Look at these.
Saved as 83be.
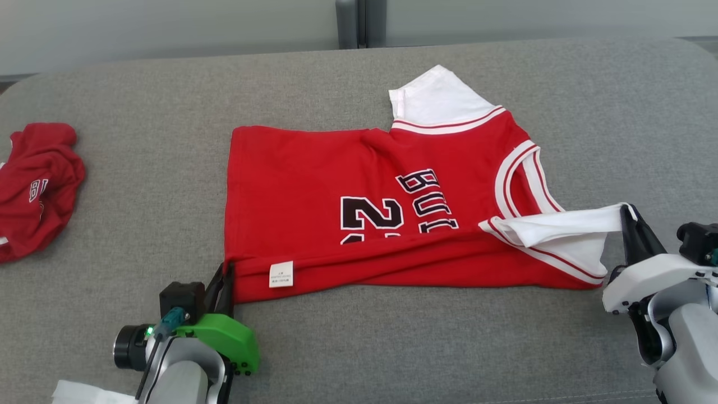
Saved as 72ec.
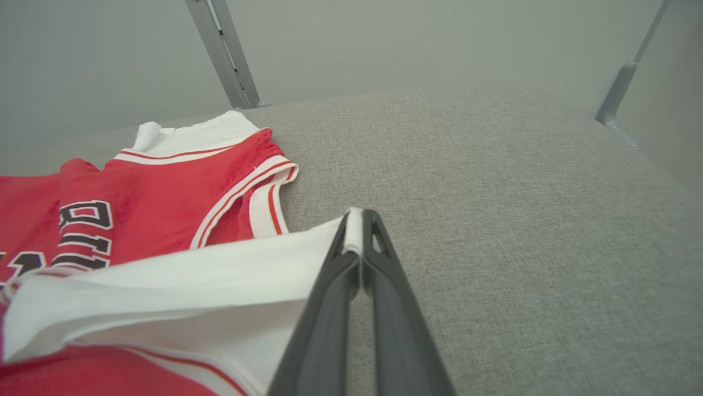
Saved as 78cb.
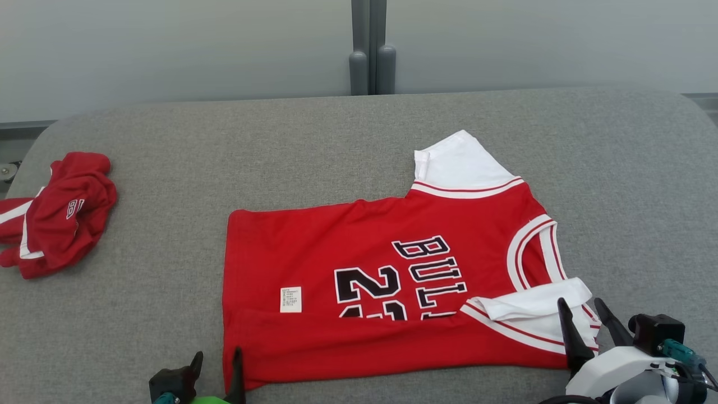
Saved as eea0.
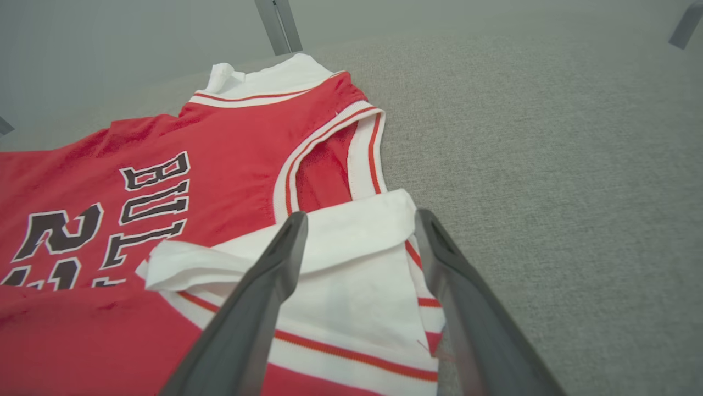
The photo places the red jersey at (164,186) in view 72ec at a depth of 23.3 centimetres.
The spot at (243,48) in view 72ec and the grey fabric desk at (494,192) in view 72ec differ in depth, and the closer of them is the grey fabric desk at (494,192) in view 72ec.
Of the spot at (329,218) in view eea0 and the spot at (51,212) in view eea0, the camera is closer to the spot at (329,218) in view eea0.
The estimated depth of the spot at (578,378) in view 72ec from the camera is 12.2 centimetres.
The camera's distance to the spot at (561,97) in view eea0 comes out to 20.0 centimetres.
